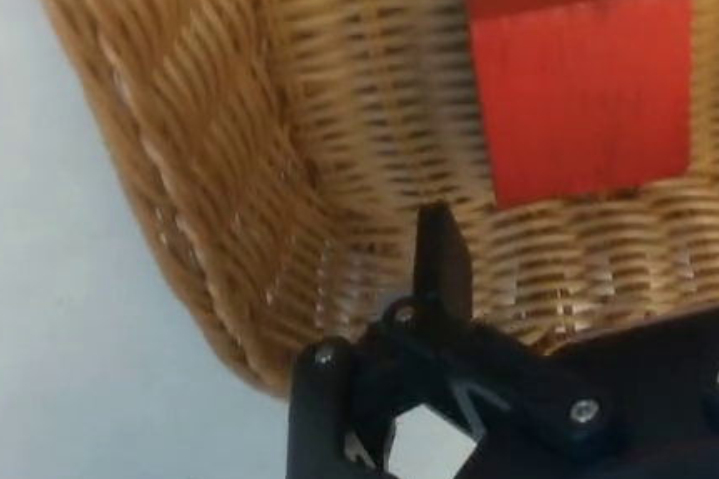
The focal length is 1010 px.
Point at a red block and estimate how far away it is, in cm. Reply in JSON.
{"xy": [581, 12], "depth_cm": 22.3}
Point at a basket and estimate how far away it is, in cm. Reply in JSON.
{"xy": [267, 45], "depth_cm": 27.9}
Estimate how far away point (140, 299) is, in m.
0.347
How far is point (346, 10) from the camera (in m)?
0.273
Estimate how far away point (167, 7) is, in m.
0.240
